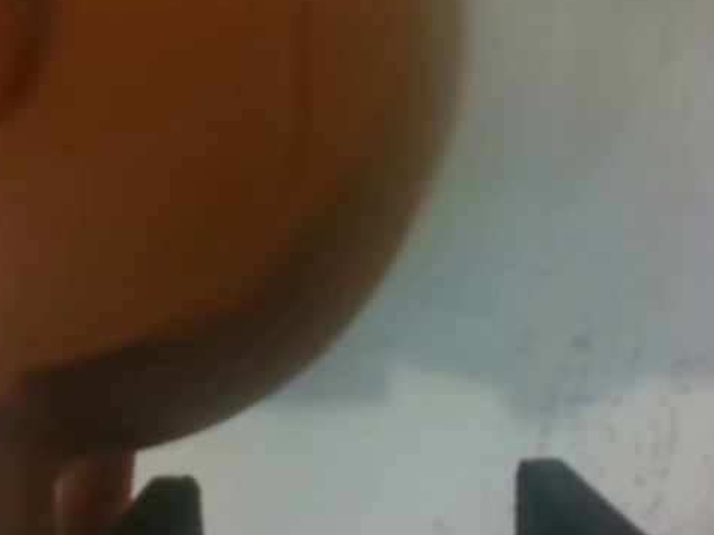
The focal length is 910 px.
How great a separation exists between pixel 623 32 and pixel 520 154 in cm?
2.7

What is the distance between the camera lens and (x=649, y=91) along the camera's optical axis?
16.5cm

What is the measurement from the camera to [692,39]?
16.4 cm

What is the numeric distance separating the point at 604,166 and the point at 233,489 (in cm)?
9.4

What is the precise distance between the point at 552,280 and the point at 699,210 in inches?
1.16

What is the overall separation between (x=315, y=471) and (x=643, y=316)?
0.230ft

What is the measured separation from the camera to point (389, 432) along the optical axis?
17.8cm

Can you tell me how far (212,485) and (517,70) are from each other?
0.10 metres

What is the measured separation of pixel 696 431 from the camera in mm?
185

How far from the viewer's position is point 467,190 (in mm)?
167

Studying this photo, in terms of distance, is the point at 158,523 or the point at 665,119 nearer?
the point at 158,523

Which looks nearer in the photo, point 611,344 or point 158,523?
point 158,523

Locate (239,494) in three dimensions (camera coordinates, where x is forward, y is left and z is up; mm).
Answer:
(179, 23, -45)

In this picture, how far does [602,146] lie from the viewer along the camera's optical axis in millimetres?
167

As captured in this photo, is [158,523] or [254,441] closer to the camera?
[158,523]

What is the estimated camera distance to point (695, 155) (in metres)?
0.17

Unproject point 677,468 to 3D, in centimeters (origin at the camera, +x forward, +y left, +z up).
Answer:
(18.7, -6.4, -4.1)

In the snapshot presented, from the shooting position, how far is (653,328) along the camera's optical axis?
0.584 feet

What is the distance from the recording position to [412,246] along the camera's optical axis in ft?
0.55

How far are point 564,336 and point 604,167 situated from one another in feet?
0.11

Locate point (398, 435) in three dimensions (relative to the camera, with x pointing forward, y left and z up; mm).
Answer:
(179, -8, -33)
